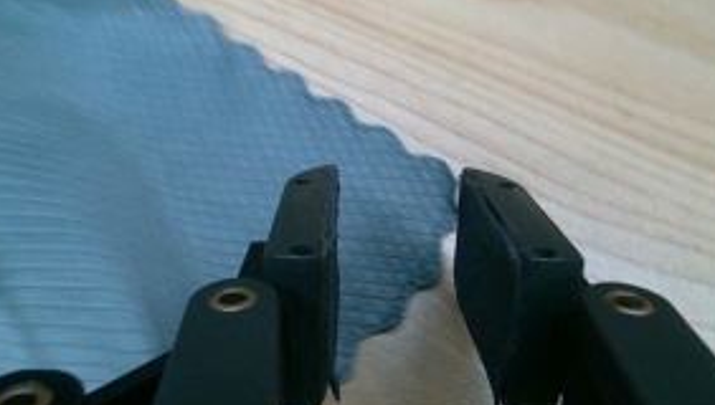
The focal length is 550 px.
depth from camera for the spot at pixel (412,110)
Report lengths in centimetres. Tell me briefly.

Around 13.3 centimeters.

What's the length of the vector from the spot at pixel (62,373) to the spot at pixel (551,140)? Report lengths in centimetres. Tell me briefly.

I get 10.9 centimeters.

I want to know how far the spot at pixel (455,244) is from the spot at pixel (8,279). Report lengths in centimetres. Tell me briefly.

7.9 centimeters

Quick one: depth of the spot at pixel (477,229)? Report lengths in centimetres. Tell me briefly.

8.6 centimeters or so.

Find the distance between the spot at pixel (247,294) and the camera. Report lengths in centimetres. Tell me briefly.

The spot at pixel (247,294) sits about 7.1 centimeters away.

If I'm looking through this camera, how far away is the spot at pixel (551,140)? Report lengths in centimetres. Tell me briefly.

Approximately 13.0 centimeters.

